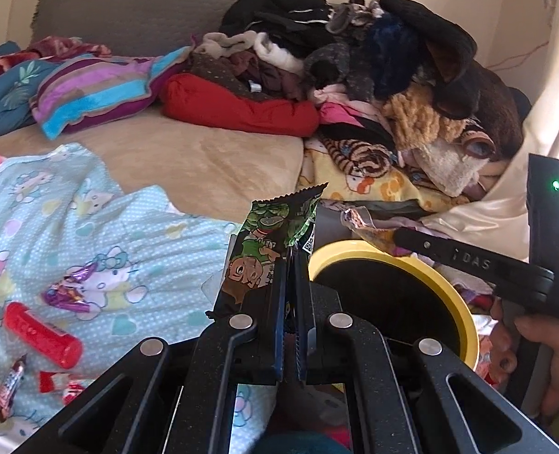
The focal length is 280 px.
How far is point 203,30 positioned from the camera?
1.174 meters

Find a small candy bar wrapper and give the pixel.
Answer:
(8, 385)

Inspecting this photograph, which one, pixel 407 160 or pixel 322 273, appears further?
pixel 407 160

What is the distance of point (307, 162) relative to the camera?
3.044 feet

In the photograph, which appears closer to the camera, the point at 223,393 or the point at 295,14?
the point at 223,393

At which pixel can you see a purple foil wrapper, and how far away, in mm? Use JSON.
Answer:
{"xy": [68, 295], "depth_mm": 236}

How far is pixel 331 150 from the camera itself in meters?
0.913

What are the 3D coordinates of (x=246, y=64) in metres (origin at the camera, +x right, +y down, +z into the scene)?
(-0.110, -0.520, 0.801)

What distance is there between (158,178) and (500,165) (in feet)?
3.485

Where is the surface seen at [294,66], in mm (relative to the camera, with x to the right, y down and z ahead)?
(49, -557, 876)

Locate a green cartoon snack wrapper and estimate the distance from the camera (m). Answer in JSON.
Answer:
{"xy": [268, 247], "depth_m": 0.131}

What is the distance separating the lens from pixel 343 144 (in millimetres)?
873

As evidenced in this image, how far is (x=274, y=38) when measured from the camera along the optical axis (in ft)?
2.738

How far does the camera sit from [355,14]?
0.769m

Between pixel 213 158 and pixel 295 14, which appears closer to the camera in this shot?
pixel 213 158

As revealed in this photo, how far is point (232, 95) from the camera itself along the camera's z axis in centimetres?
78.3

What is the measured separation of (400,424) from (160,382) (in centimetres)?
5.6

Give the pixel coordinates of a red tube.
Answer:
(42, 334)

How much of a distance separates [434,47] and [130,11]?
1.565m

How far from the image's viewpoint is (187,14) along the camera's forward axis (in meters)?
1.130

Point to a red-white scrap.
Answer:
(61, 382)

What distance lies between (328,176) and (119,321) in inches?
30.31

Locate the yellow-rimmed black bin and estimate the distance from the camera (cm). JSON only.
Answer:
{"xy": [462, 311], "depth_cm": 34.7}
